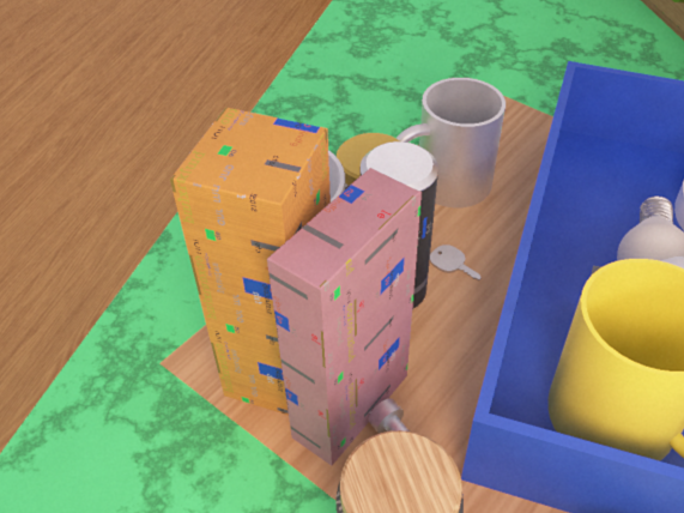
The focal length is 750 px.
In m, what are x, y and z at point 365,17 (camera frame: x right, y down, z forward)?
(0.029, -0.286, 0.895)

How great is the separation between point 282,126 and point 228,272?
8.8cm

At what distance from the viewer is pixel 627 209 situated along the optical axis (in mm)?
657

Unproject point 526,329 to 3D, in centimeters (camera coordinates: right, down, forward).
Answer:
(14.1, 5.6, 56.9)

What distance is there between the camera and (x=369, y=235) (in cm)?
38.9

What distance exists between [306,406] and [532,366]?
0.597ft

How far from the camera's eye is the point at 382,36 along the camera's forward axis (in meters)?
0.865

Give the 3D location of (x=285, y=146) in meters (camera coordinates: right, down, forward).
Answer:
(-0.030, -0.059, 0.402)

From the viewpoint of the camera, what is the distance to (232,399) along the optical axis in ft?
1.757

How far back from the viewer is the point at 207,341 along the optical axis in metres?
0.571

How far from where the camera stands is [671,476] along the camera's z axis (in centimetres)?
40.8

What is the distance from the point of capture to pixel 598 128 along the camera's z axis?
720mm

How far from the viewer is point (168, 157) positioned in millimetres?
1906

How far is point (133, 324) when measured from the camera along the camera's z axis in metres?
0.585
